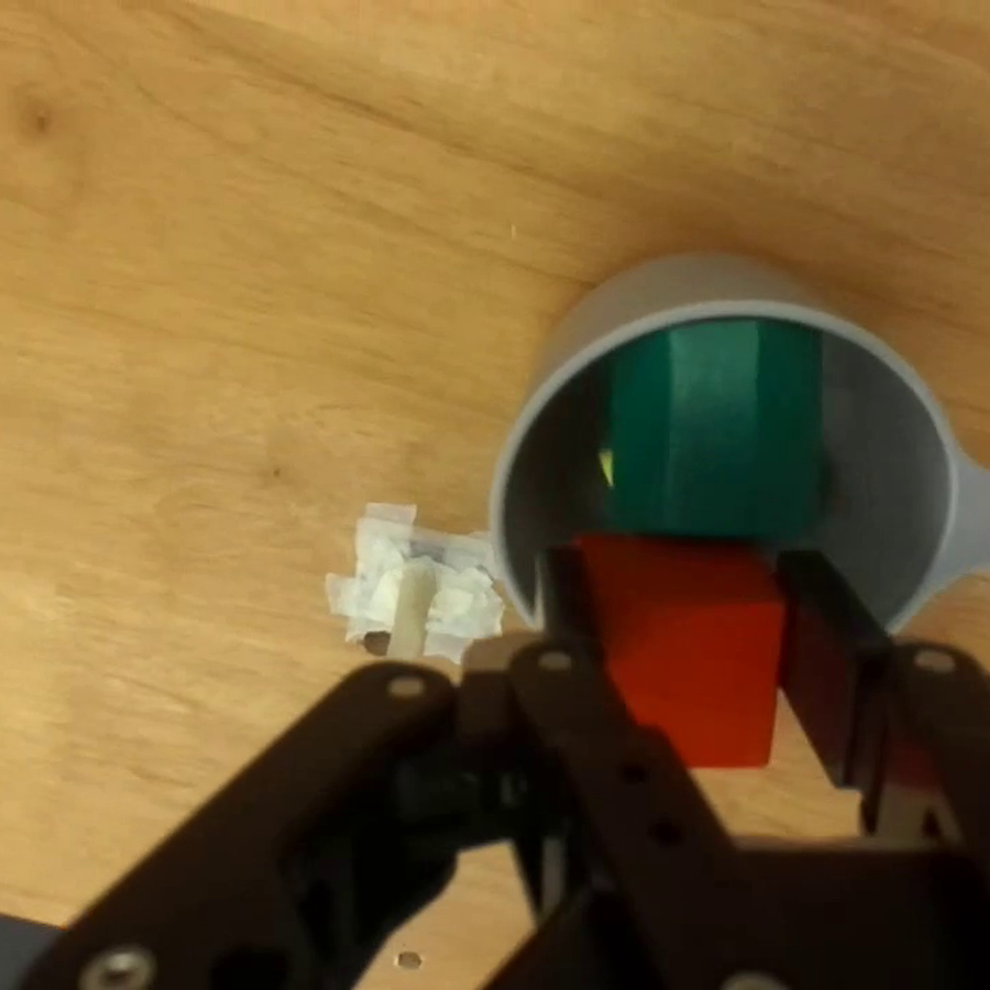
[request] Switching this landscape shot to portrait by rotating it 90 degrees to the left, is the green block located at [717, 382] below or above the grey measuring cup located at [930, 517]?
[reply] below
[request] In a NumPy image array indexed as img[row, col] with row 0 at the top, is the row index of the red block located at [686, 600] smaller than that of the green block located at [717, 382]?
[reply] no
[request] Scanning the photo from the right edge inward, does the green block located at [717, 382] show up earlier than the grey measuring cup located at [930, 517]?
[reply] no
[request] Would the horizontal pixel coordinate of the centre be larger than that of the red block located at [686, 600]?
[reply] no
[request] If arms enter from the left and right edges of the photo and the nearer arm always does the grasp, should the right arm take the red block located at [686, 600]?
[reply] yes
